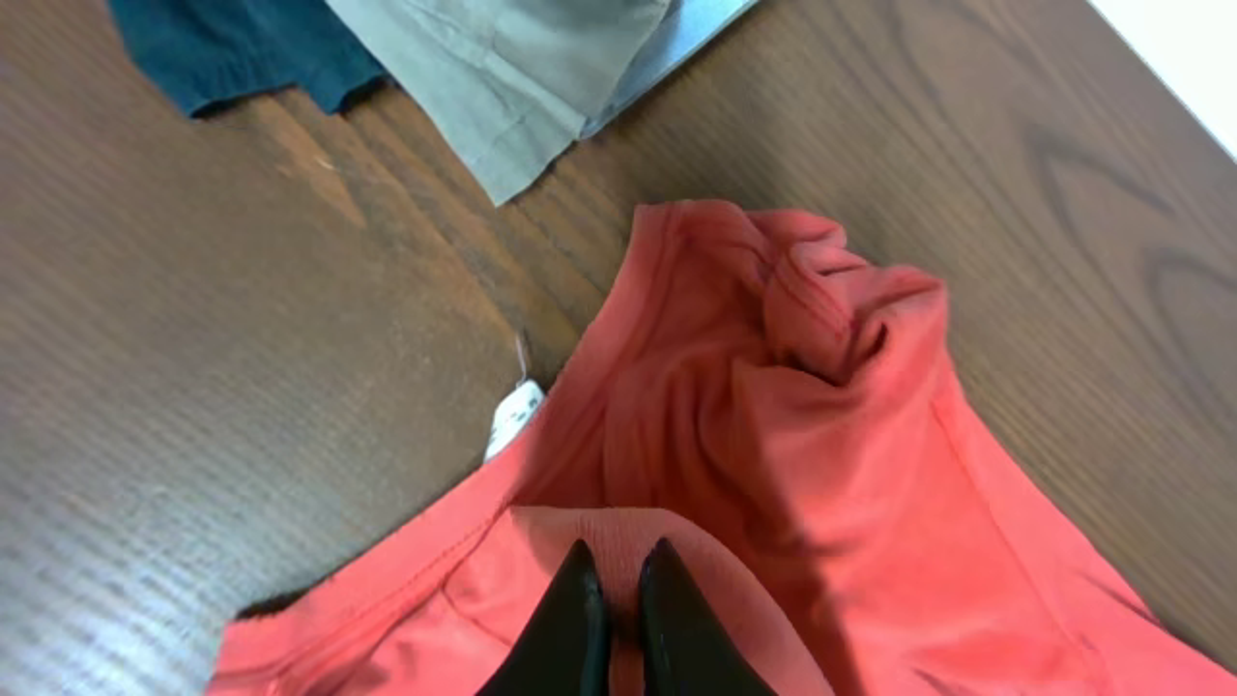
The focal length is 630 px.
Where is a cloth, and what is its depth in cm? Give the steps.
Position in the image: (217, 49)
Endpoints: (132, 58), (372, 58)
Span in pixels = 372 - 132 = 240 px
Actual span ≈ 7.2 cm
Distance from the camera = focal length · actual span / span in pixels = 630 · 7.2 / 240 = 18.9 cm
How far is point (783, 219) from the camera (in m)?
0.241
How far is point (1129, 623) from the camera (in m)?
0.271
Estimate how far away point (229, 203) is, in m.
0.199
